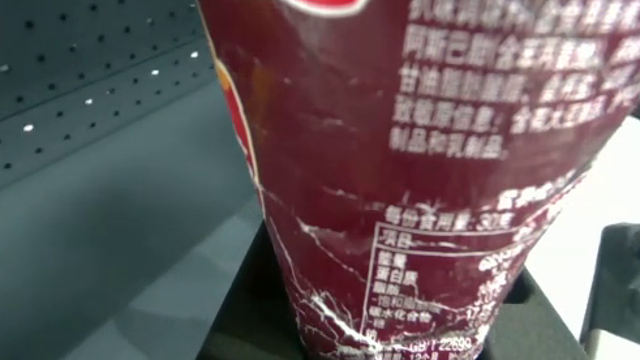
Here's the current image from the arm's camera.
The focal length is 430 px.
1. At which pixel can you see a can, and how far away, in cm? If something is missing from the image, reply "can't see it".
<441, 176>, 4 centimeters
